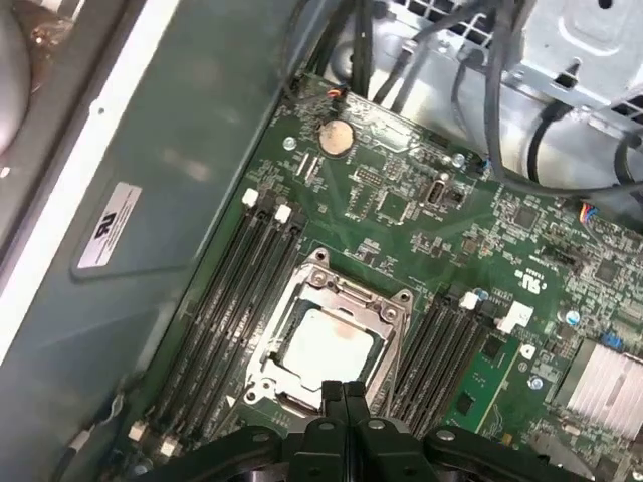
- Given the green motherboard seen at <402, 242> and the spot at <27, 441>, return the one farther from the camera.
= green motherboard seen at <402, 242>
- What depth does the camera see the round coin battery seen at <334, 137> at? Use cm. A rough figure will do.
= 23
- Is the spot at <445, 439> more in the foreground than the cpu cover seen at <349, 291>? Reply YES or NO.
= YES
- Which is nearer to us in this shot, the spot at <580, 78> or the spot at <411, 18>?
= spot at <580, 78>
- How far into the scene is the spot at <596, 52>, counting from the camera? Use cm. A rough figure will do.
= 16
- Does the spot at <354, 313> sit beyond the 10 centimetres mark from the camera? Reply YES or NO.
= YES
- Need depth of the spot at <330, 148> from the camera. Use cm. A rough figure will do.
= 23
